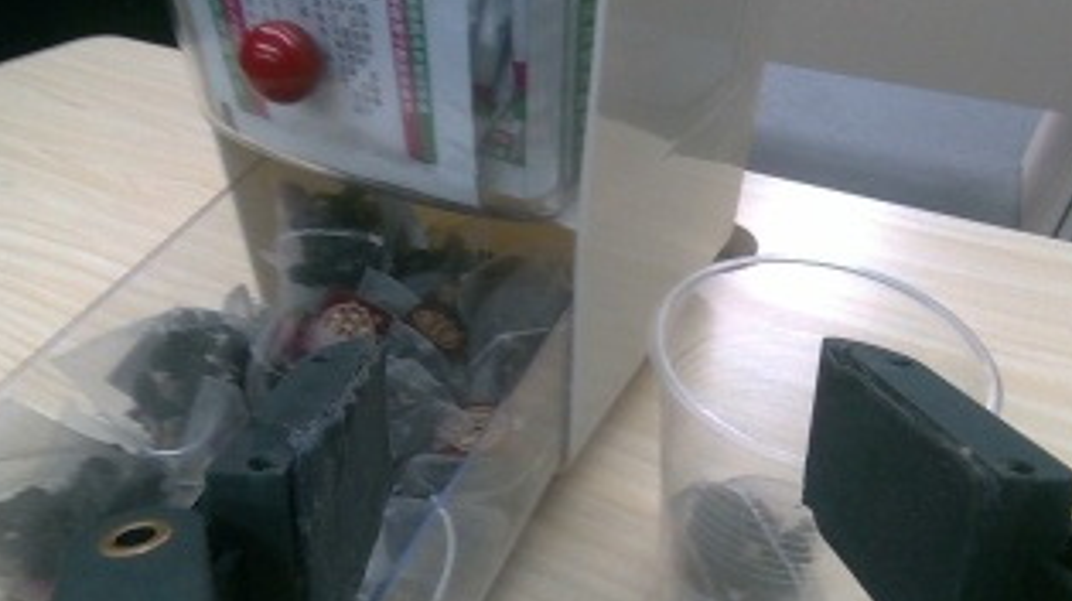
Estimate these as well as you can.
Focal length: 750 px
To fit around the red knob, the fingers should spread 1.7 cm.
The red knob is at a depth of 15.6 cm.
